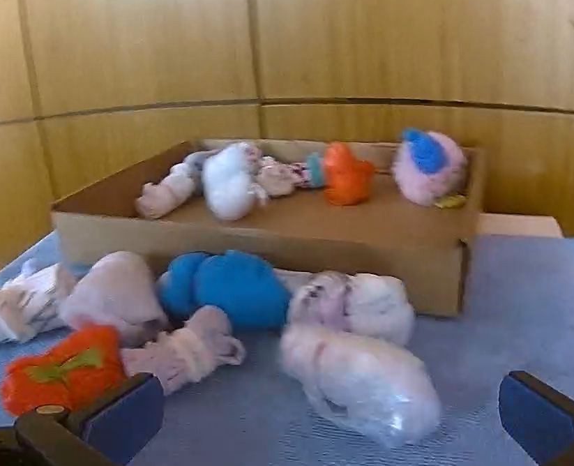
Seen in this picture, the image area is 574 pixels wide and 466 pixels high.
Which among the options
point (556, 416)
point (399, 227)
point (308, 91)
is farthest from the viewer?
point (308, 91)

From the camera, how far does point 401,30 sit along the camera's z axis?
0.441m

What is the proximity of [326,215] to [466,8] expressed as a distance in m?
0.230

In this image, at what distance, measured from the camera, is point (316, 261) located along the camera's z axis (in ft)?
0.965

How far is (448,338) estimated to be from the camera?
27.1cm

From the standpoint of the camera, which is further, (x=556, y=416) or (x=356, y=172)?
(x=356, y=172)

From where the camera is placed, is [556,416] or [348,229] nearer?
[556,416]

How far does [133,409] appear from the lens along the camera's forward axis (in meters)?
0.105

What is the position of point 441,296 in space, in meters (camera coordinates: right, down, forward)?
(0.086, 0.035, 0.280)

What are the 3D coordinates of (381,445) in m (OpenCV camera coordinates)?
(0.040, 0.092, 0.211)

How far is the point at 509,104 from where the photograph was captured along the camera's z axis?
0.444m

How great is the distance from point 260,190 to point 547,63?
28.9cm

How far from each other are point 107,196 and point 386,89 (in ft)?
0.878

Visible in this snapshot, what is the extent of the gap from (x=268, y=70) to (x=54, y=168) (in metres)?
0.302

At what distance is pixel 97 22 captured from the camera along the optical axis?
49.2cm

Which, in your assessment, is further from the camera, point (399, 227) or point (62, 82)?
point (62, 82)

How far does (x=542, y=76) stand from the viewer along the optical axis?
1.403 feet

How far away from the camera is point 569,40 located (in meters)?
0.411

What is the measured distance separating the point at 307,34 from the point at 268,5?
0.046 m

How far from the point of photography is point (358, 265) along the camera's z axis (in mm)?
287

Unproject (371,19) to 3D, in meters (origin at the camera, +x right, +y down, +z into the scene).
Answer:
(0.074, -0.195, 0.442)

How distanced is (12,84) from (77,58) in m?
0.116

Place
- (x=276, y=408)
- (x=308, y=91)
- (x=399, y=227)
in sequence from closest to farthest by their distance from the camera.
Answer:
(x=276, y=408) < (x=399, y=227) < (x=308, y=91)
